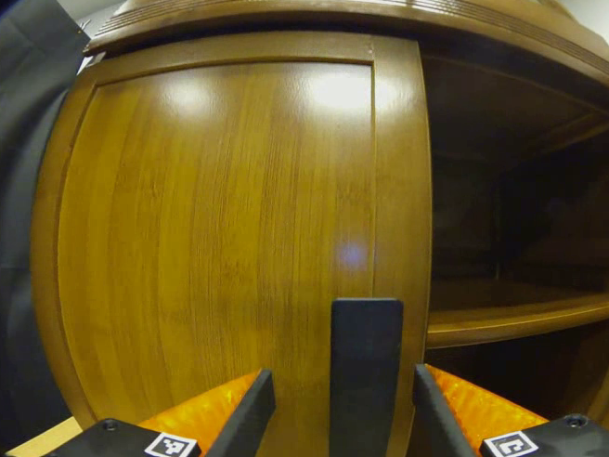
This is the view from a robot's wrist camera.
What distance is the spot at [571, 126] from the camera at? (Unit: millimeters) No need to be exact. -> The camera is 217 mm from the spot at [571, 126].
How far away from the viewer does the spot at [167, 365] sit? (Unit: millimeters) No need to be exact. -> About 153 mm from the camera.
Range to the spot at [166, 119]? (Unit: millimeters) No need to be exact. -> Depth: 165 mm.
How far back from the lens is the spot at [371, 123]? (Unit: millimeters) No need to be exact. -> Close to 161 mm.
Looking at this photo, what's the depth of the spot at [205, 307]? (Unit: millimeters) No need to be exact. -> The depth is 155 mm.
depth from camera for the spot at [580, 328]
(Unit: millimeters) No need to be exact. -> The spot at [580, 328] sits about 231 mm away.
